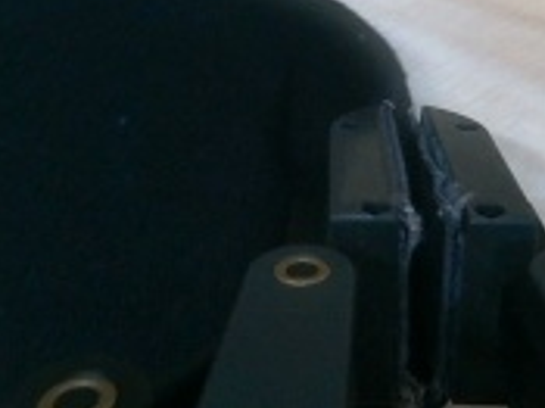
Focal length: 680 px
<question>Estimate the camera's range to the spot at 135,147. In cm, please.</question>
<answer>The spot at 135,147 sits about 10.5 cm away.</answer>
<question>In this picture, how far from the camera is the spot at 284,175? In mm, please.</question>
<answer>Maybe 99 mm.</answer>
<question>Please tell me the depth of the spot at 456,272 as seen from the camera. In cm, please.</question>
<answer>Approximately 7.8 cm.</answer>
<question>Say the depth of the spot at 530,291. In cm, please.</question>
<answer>Depth: 6.9 cm.</answer>
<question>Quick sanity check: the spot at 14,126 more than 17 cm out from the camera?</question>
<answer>No.</answer>
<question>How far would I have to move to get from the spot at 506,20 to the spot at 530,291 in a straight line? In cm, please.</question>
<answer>Approximately 6.9 cm.</answer>
